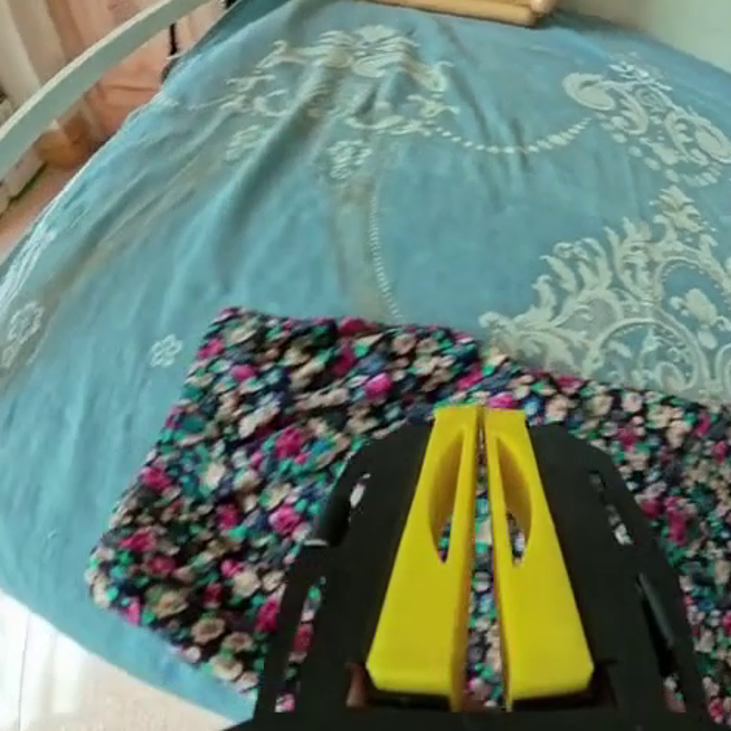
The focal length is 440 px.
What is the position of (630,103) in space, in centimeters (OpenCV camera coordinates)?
(31.4, -35.9, 44.8)

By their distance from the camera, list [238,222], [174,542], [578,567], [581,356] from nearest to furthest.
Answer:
[578,567], [174,542], [581,356], [238,222]

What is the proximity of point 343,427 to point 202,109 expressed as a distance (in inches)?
17.23

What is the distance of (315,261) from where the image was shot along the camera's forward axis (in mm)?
339

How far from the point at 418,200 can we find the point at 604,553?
346 millimetres

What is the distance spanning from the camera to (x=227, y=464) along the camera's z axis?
9.34 inches

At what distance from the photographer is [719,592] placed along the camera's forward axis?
0.599 ft

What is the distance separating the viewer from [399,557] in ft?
0.252

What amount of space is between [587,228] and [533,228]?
0.051m

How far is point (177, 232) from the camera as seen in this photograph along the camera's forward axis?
0.365 m

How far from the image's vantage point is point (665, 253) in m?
0.327

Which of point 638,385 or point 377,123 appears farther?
point 377,123

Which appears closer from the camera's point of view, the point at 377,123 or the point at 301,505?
the point at 301,505

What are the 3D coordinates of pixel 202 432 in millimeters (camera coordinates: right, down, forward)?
(-93, 35, 243)

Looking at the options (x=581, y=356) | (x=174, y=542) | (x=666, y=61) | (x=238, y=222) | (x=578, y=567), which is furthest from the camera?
(x=666, y=61)

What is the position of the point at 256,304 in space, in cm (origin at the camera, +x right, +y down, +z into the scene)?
(-8.0, -4.4, 32.2)

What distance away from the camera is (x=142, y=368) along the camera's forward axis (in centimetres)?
30.3

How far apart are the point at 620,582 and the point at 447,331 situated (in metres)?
0.214

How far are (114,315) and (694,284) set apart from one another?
484 mm

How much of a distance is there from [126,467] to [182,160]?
307 mm

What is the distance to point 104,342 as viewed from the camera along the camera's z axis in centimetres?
31.7

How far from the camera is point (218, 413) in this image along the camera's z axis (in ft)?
0.806

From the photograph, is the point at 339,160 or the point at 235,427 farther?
the point at 339,160
